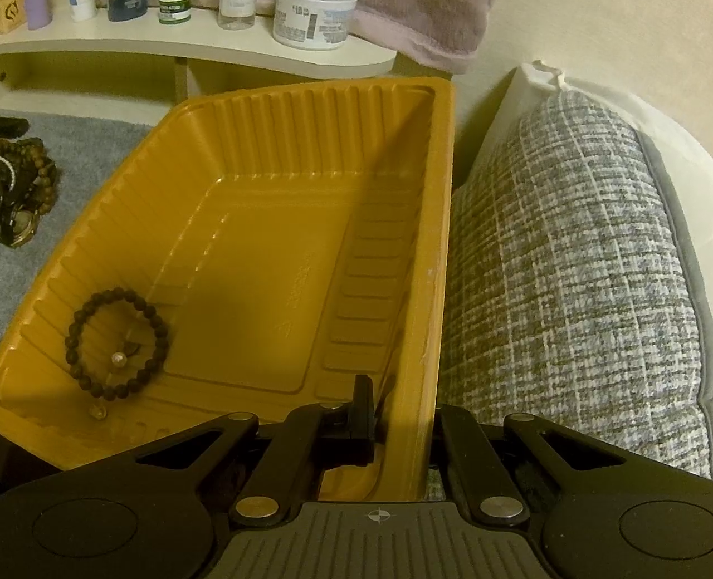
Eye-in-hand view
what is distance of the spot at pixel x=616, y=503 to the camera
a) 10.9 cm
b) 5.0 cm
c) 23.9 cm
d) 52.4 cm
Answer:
b) 5.0 cm
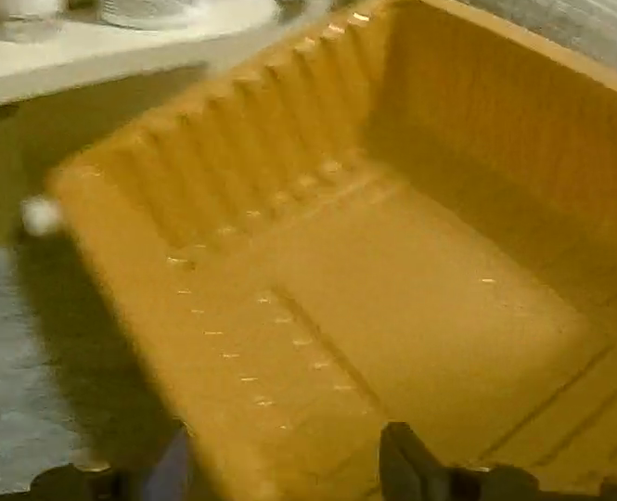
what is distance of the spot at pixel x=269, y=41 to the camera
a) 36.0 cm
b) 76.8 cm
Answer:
a) 36.0 cm
